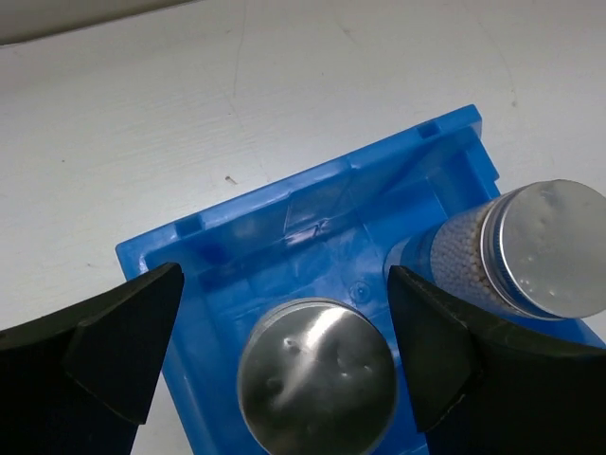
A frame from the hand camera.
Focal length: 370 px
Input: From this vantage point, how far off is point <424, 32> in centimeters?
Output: 34.3
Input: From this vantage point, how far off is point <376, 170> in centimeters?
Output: 20.9
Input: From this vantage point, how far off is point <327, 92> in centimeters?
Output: 32.5
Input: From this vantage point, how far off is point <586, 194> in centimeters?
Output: 15.4
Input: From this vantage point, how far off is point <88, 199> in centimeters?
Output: 29.3
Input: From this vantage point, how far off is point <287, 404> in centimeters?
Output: 11.5
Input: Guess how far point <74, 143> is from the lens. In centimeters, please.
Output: 30.1
